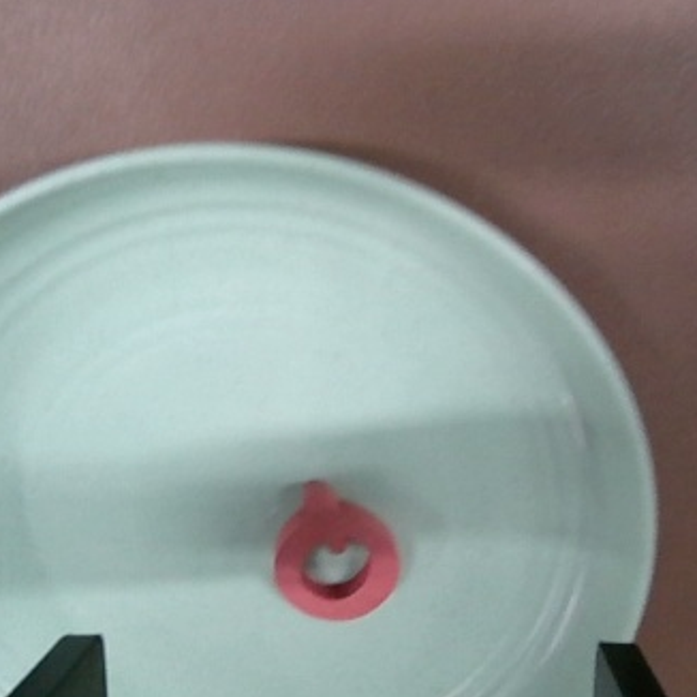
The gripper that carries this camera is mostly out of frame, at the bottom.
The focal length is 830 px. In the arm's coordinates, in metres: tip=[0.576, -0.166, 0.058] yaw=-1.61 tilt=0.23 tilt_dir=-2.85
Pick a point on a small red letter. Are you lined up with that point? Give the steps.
Small red letter: at (334, 567)
Spot straight below the gripper: (348, 540)
Gap right in the picture ≈ -0.004 m
Gap up in the picture ≈ -0.010 m
Picture right, in the arm's axes = (cos(yaw), sin(yaw)) = (cos(-1.61), sin(-1.61)) = (-0.039, -0.999)
Picture up, in the arm's axes = (-sin(yaw), cos(yaw)) = (0.999, -0.039)
Move = gap right · picture right + gap up · picture up = -0.004 · (-0.039, -0.999) + (-0.010) · (0.999, -0.039) = (-0.010, 0.004) m
New position = tip + move = (0.576, -0.166) + (-0.010, 0.004) = (0.566, -0.162) m
Length of the move = √((-0.010)² + 0.004²) = 0.011 m
Lined up (within 0.02 m)? 0.011 < 0.02, so yes
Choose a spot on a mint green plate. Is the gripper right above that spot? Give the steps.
Mint green plate: at (142, 338)
Spot straight below the gripper: (348, 540)
Gap right in the picture ≈ -0.048 m
Gap up in the picture ≈ 0.056 m
Picture right, in the arm's axes = (cos(yaw), sin(yaw)) = (cos(-1.61), sin(-1.61)) = (-0.039, -0.999)
Picture up, in the arm's axes = (-sin(yaw), cos(yaw)) = (0.999, -0.039)
Move = gap right · picture right + gap up · picture up = -0.048 · (-0.039, -0.999) + 0.056 · (0.999, -0.039) = (0.058, 0.046) m
New position = tip + move = (0.576, -0.166) + (0.058, 0.046) = (0.634, -0.120) m
Length of the move = √(0.058² + 0.046²) = 0.074 m
Lined up (within 0.02 m)? 0.074 ≥ 0.02, so no
